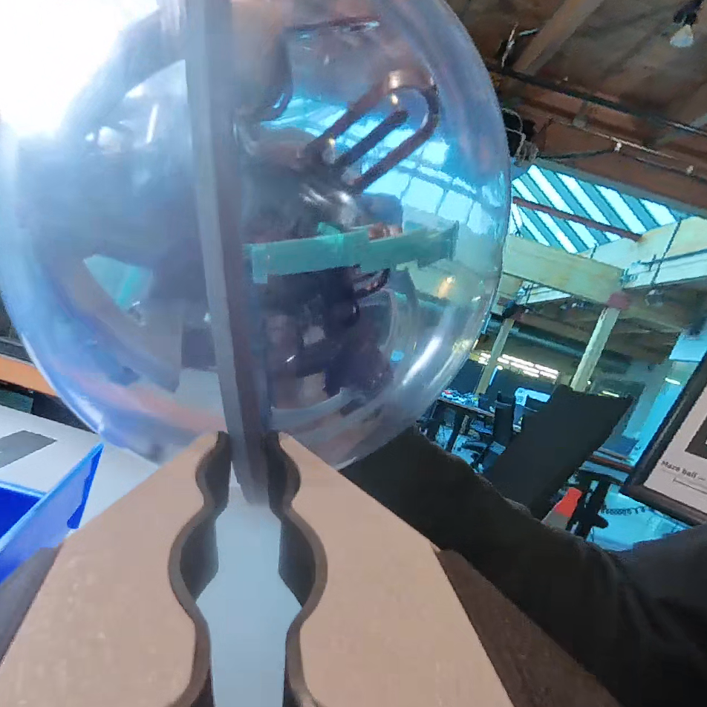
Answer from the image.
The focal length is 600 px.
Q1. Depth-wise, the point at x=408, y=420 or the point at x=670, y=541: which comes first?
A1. Should be the point at x=408, y=420.

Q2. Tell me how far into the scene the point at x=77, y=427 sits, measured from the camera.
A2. Its depth is about 82.9 cm.

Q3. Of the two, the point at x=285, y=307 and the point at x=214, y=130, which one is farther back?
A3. Looks like the point at x=285, y=307.

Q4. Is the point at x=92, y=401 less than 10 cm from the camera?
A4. No

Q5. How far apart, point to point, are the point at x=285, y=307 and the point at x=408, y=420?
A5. Looks like 5.0 cm.

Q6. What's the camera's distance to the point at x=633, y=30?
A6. 492.6 cm, roughly.

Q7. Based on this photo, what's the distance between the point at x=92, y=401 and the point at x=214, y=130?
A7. 7.0 cm or so.

